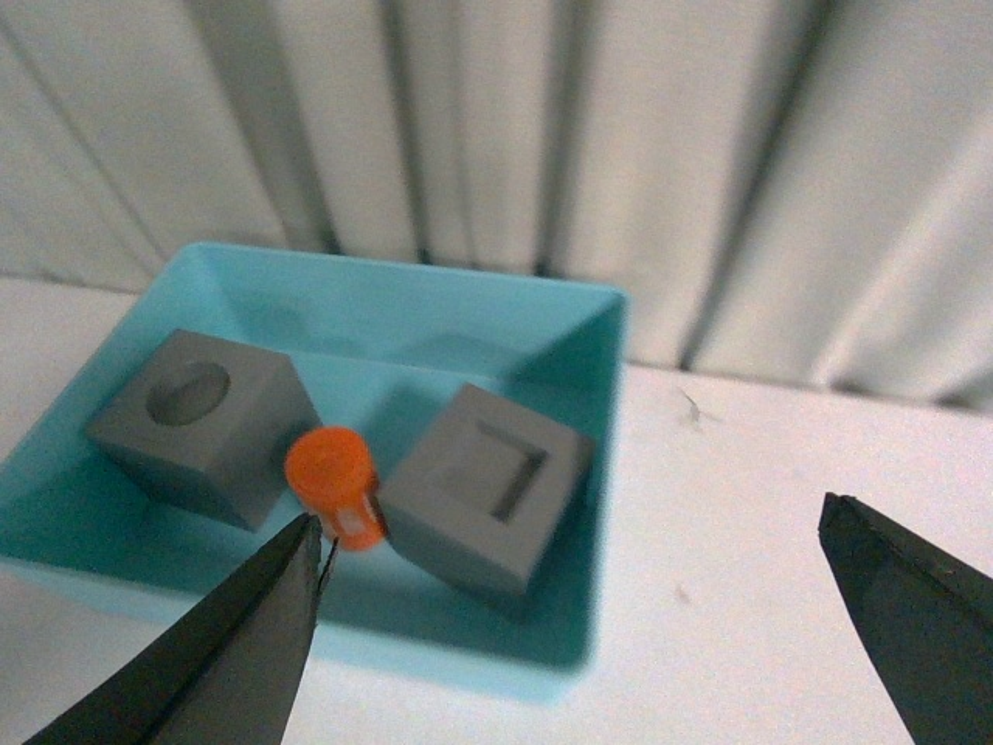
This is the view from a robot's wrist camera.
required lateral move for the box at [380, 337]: left
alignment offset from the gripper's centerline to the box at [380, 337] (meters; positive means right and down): (-0.098, 0.138)
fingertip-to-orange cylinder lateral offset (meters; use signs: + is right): -0.101
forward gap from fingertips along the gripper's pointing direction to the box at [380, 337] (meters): 0.346
